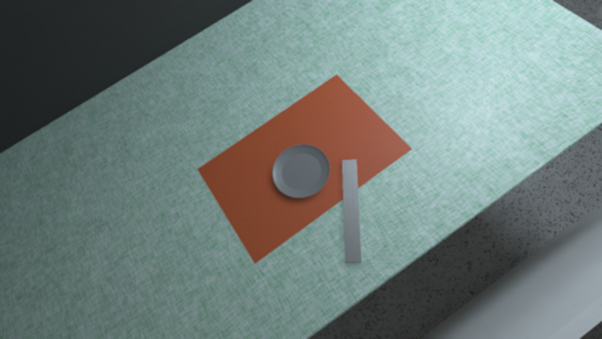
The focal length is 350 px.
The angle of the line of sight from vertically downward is 26°.
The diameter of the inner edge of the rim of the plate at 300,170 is 142 mm.
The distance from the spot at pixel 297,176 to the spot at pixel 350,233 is 191 mm.
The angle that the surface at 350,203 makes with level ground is 0°.
